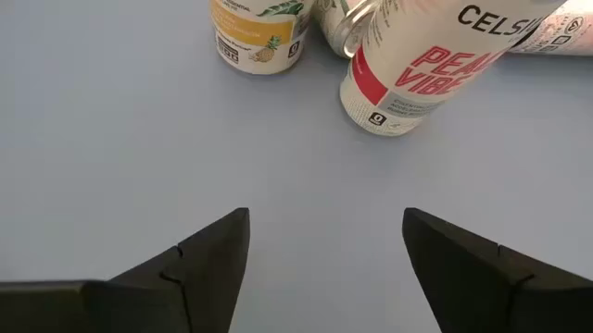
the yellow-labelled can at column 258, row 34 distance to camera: 155 millimetres
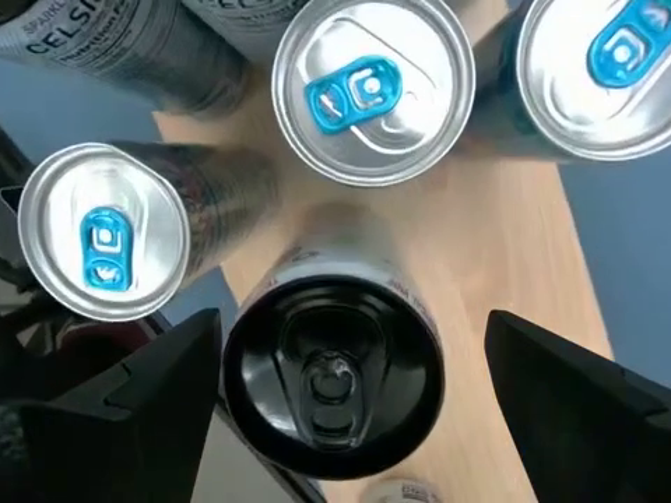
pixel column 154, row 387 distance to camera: 66 millimetres
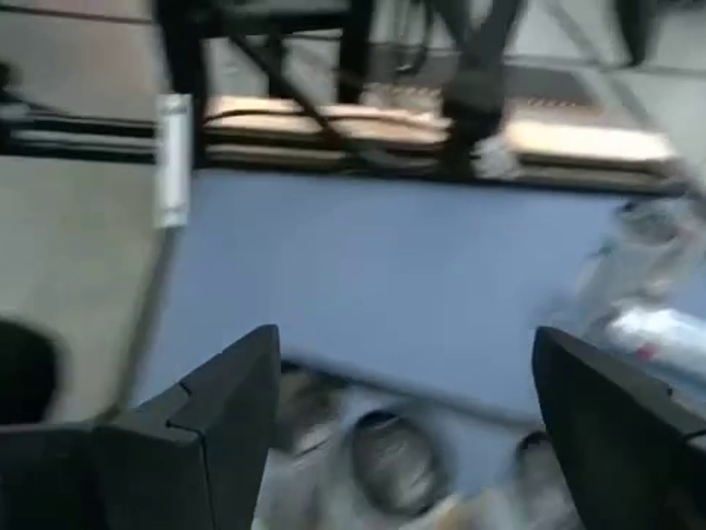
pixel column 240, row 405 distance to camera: 77 millimetres
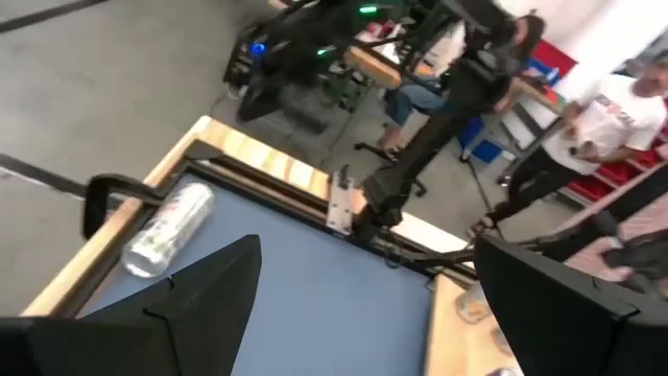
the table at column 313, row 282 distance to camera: 612 millimetres
